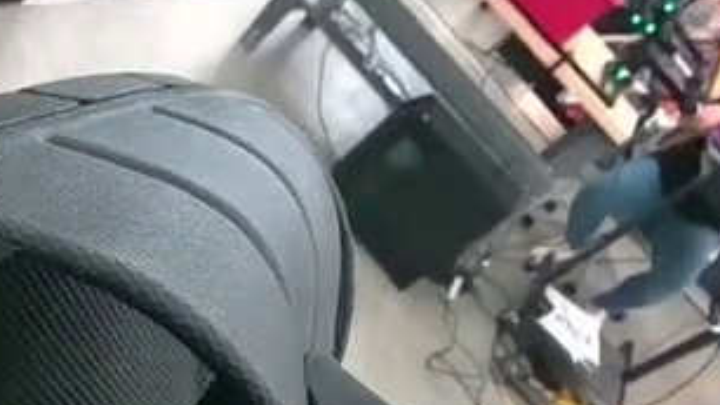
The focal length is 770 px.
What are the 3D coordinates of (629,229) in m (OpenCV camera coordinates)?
(1.018, 0.112, 3.180)

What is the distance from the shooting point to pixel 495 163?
2.67 m

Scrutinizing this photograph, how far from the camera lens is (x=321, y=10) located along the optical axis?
124.91 inches

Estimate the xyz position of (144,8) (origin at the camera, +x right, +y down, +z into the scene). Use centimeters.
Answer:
(-79.5, -71.6, 278.3)

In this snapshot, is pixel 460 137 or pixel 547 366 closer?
pixel 460 137

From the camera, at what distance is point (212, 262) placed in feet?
0.28

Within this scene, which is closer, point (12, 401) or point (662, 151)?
point (12, 401)

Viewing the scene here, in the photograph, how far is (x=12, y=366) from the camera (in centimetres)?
12.8

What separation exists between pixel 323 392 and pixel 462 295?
3025mm

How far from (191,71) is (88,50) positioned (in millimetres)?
431

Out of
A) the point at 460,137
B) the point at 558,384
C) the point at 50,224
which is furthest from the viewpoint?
the point at 558,384

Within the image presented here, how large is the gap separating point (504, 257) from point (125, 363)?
11.495ft

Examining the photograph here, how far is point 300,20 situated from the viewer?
3569 mm

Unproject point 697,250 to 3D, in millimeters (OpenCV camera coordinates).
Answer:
(1248, 190, 3134)

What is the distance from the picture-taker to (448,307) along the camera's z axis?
2957 mm

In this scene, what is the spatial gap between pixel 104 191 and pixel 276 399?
0.03 meters

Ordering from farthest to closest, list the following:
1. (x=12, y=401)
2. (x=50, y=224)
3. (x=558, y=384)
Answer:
(x=558, y=384) > (x=12, y=401) > (x=50, y=224)

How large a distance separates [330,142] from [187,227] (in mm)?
3000

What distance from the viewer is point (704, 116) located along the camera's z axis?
2958 millimetres

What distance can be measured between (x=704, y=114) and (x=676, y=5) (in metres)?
0.41

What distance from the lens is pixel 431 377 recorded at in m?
2.59

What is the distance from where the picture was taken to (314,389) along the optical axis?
91mm

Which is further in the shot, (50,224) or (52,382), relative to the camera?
(52,382)
